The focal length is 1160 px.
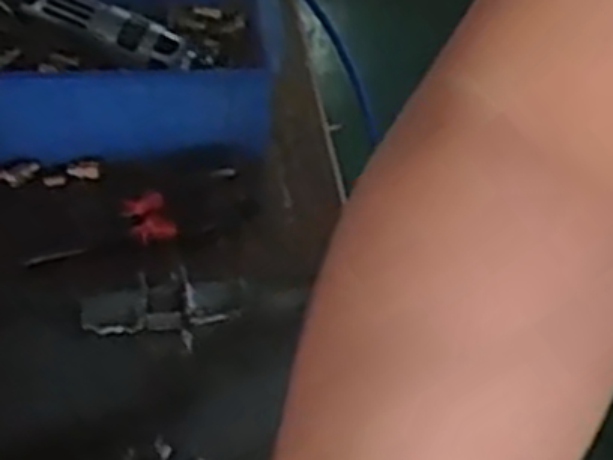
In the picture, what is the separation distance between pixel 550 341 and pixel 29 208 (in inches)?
20.96

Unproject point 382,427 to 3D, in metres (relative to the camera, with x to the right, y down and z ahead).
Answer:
(0.021, 0.055, 0.323)

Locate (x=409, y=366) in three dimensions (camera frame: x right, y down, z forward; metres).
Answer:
(0.029, 0.039, 0.327)

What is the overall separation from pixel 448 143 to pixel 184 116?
503mm

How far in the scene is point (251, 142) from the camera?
0.87 meters

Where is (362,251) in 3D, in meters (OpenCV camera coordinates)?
(0.017, 0.007, 0.347)

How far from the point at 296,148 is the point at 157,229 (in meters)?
0.17

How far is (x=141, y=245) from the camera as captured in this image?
29.85 inches

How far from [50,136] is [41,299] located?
0.458 feet

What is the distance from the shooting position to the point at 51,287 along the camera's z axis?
727mm

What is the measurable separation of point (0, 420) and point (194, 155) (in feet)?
0.89

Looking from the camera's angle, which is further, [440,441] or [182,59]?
[182,59]

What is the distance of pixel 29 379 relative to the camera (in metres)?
0.67

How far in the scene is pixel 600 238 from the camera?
0.34 m

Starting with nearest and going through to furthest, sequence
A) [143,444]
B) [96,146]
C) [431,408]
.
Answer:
[431,408] < [143,444] < [96,146]

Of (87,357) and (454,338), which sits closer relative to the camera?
(454,338)

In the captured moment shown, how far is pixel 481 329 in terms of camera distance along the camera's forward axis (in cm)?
33.0

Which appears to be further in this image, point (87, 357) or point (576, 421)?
point (87, 357)

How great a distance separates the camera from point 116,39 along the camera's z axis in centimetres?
86.6

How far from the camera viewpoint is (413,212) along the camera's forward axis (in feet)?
1.11

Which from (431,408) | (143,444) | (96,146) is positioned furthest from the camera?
(96,146)

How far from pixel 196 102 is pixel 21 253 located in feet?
0.52

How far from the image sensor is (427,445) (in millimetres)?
319
